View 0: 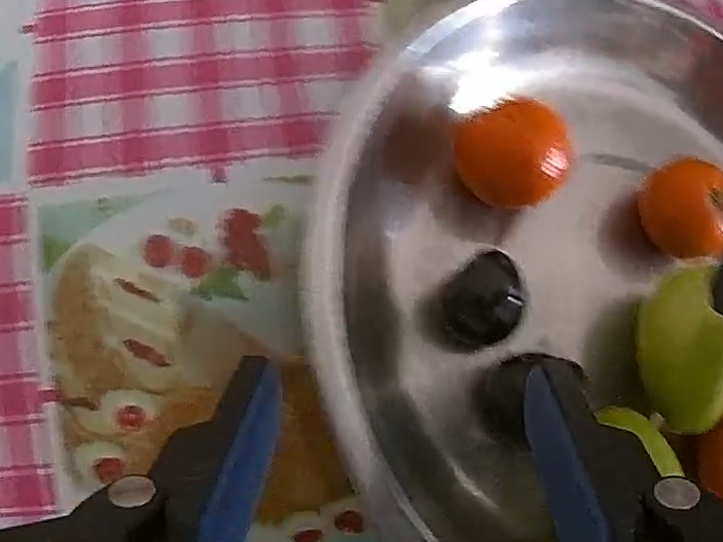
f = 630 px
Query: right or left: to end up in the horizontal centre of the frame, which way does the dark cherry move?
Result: left
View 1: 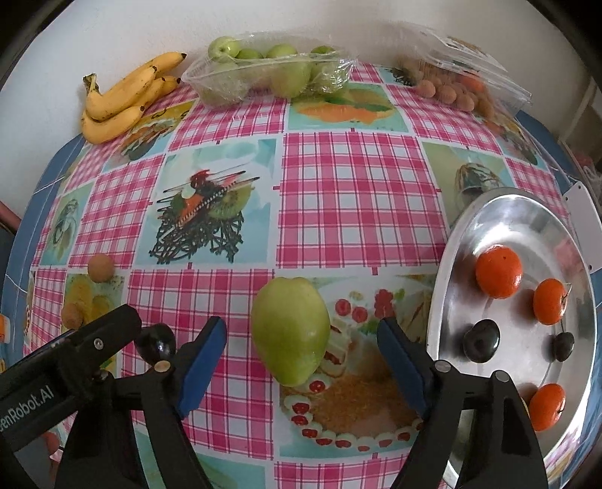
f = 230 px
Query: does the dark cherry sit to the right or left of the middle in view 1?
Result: left
